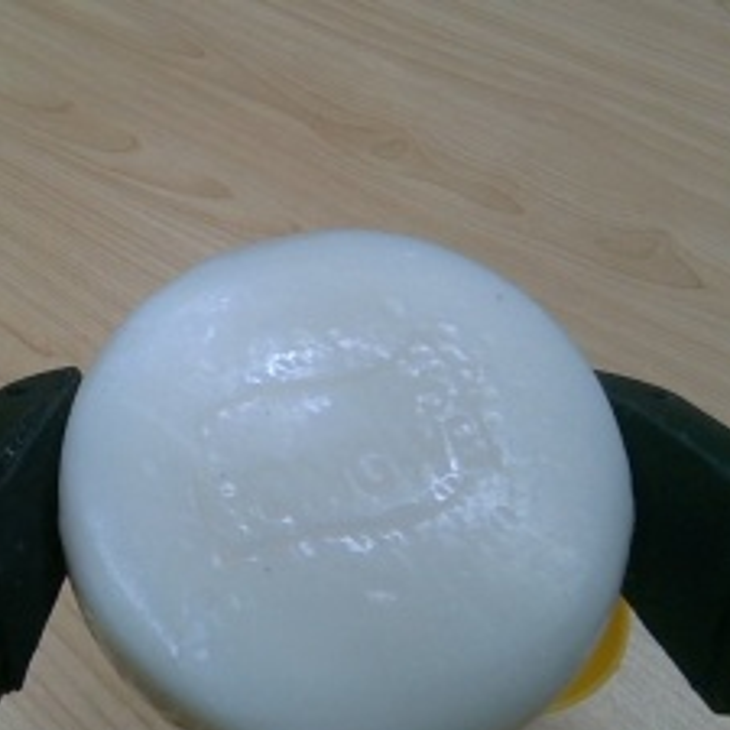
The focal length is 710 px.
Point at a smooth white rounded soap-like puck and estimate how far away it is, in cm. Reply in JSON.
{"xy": [348, 491], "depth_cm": 7.2}
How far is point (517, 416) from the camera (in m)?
0.07
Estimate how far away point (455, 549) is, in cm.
7.0
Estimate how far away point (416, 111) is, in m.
0.30
